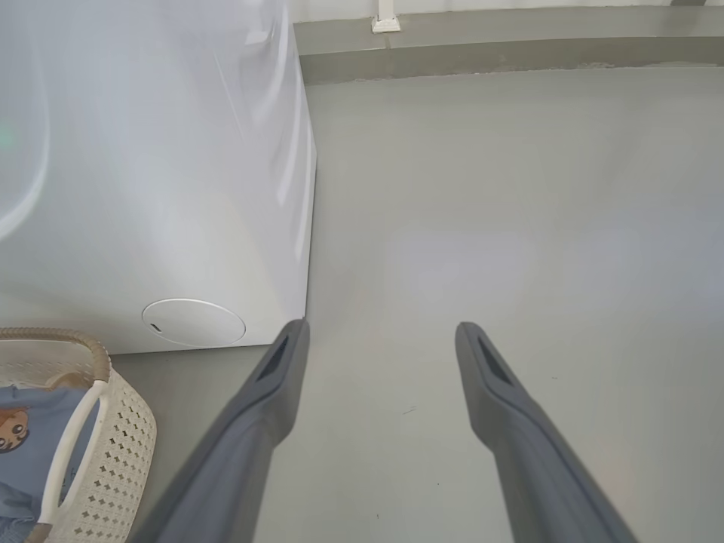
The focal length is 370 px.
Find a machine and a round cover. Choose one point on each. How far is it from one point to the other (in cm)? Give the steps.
Machine: at (151, 188), depth ≈ 25.8 cm
Round cover: at (193, 322), depth ≈ 40.4 cm
Offset across the image ≈ 12.0 cm
Depth offset = 40.4 - 25.8 = 14.6 cm
Distance = √(offset across the image² + depth offset²) = √(12.0² + 14.6²) = 18.9 cm
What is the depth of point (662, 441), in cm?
37.6
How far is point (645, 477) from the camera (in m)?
0.356
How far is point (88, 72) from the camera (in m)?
0.194
